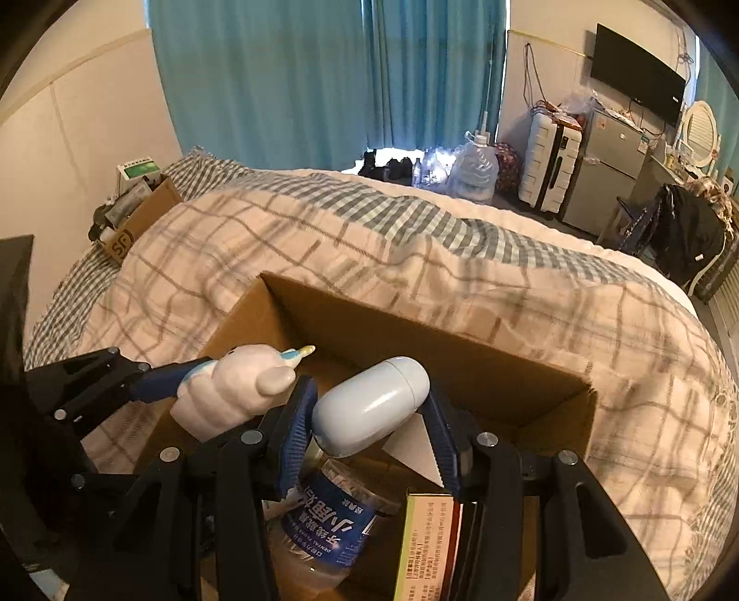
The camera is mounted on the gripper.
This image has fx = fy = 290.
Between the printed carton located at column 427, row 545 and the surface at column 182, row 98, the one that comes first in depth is the printed carton located at column 427, row 545.
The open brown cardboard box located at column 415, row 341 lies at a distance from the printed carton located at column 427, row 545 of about 12.1cm.
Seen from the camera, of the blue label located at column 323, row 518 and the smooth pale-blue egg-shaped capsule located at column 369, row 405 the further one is the blue label.
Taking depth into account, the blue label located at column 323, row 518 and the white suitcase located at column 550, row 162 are 188.9cm apart.
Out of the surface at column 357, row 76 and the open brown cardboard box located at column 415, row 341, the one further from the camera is the surface at column 357, row 76.
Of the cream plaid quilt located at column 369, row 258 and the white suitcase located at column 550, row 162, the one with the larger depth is the white suitcase.
